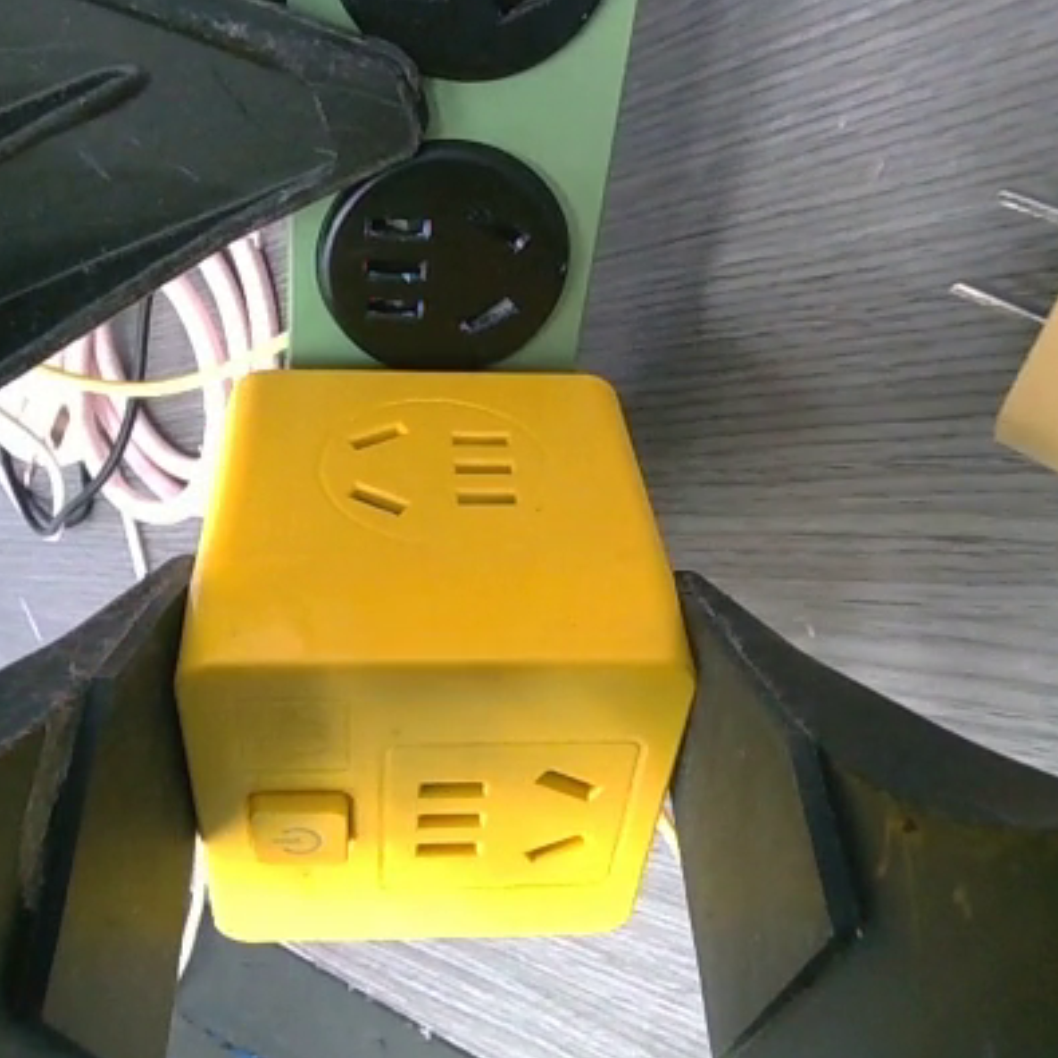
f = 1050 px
Can you tell how far the yellow plug at column 435, row 678 is from the camera? Answer in a sentence.
From the lens, the yellow plug at column 435, row 678 is about 112 mm away.
how wide the yellow plug at column 435, row 678 is? Answer in a sentence.
The yellow plug at column 435, row 678 measures 55 mm across.
